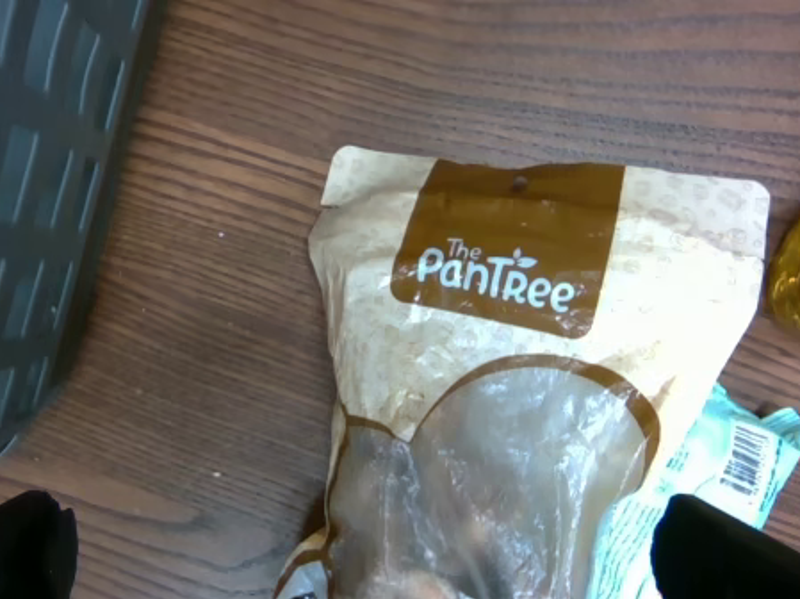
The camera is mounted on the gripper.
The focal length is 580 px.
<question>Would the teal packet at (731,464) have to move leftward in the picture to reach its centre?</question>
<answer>yes</answer>
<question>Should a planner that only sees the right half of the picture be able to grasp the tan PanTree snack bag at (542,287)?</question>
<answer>yes</answer>
